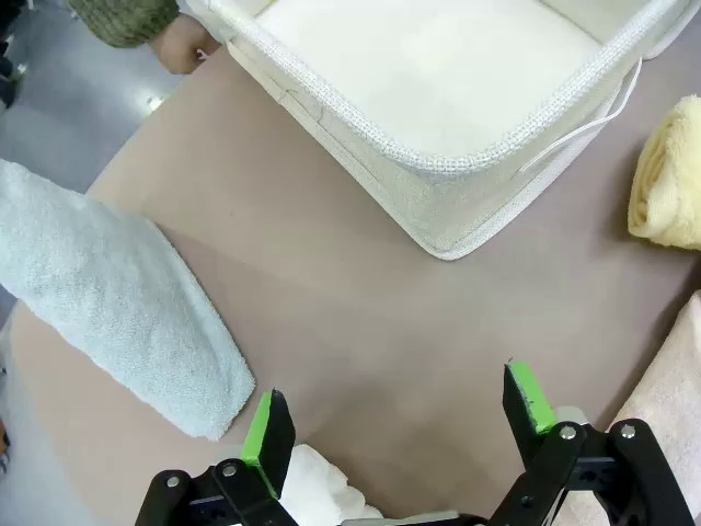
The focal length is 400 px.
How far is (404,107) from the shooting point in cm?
25.7

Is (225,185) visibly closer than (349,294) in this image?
No

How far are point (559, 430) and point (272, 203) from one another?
23.4 centimetres

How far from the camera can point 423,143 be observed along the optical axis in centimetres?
25.0

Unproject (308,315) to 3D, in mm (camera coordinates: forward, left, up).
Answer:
(260, 26, -31)

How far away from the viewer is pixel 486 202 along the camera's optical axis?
0.562ft

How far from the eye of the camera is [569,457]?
0.078m

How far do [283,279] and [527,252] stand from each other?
16.1 cm

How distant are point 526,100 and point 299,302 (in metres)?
0.208

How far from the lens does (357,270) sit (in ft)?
0.839

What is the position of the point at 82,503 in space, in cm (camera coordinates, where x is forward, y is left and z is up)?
(29.6, 27.8, -24.8)

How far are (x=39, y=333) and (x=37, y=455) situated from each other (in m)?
0.150

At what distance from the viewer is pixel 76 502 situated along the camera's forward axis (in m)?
0.299

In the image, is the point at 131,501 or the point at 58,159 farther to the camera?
the point at 58,159

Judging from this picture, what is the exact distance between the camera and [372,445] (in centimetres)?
24.0

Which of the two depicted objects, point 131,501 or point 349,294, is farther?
point 131,501

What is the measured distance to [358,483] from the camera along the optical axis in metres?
0.238

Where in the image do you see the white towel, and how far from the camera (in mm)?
(323, 487), 190 mm
